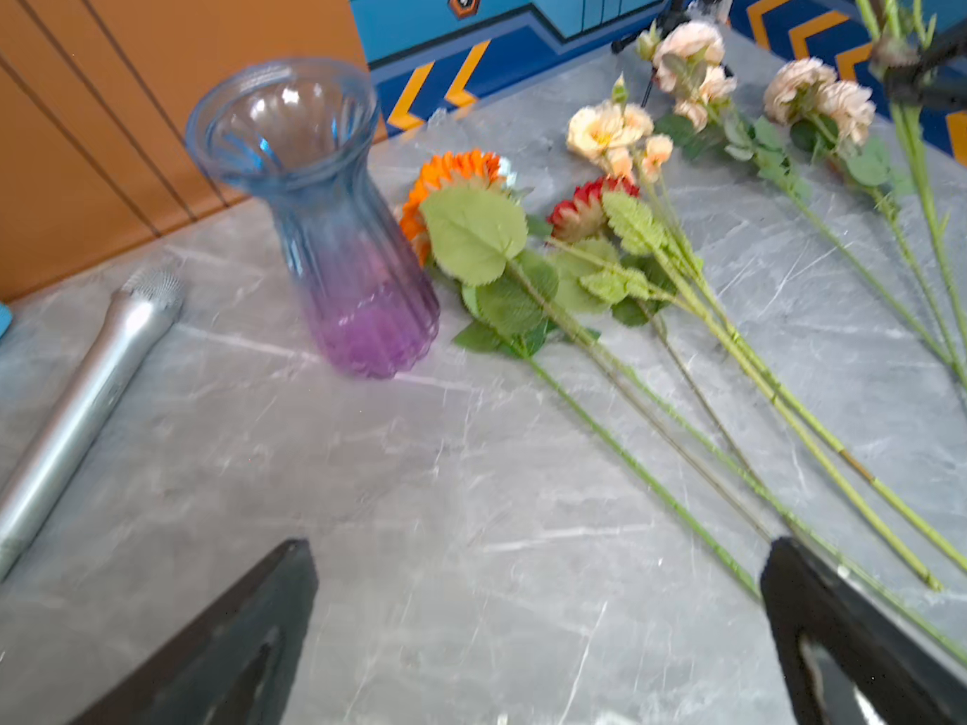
### Tool tip moves 3.7 inches along its heading. Still short of the stem at (x=629, y=459) afterwards? Write 1 for yes and 0 for no.
1

### sideways and vertical correction to aim the gripper at the vase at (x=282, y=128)? Reply in plain English.
Slide 6.2 inches to the left and 1.7 inches up.

### How far forward, along the gripper's axis, is the vase from the tips of the jaws? Reply in plain English.
9.3 inches.

